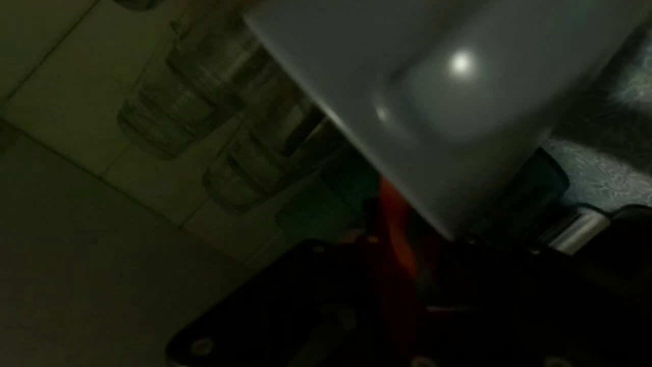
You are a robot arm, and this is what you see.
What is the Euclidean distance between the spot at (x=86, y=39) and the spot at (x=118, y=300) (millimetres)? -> approx 187mm
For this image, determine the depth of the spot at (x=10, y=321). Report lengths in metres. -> Roughly 0.175m.
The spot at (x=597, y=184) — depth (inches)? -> Roughly 10.0in.
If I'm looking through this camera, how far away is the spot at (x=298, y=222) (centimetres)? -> About 34.2cm.
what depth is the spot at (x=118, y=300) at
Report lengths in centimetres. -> It's about 23.5cm away.
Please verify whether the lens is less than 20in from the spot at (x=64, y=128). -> Yep
